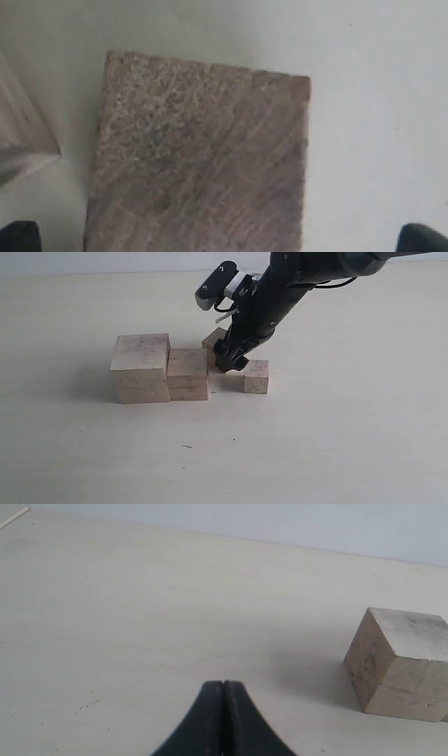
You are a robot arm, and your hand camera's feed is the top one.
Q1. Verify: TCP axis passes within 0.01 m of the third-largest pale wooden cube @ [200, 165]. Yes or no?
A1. No.

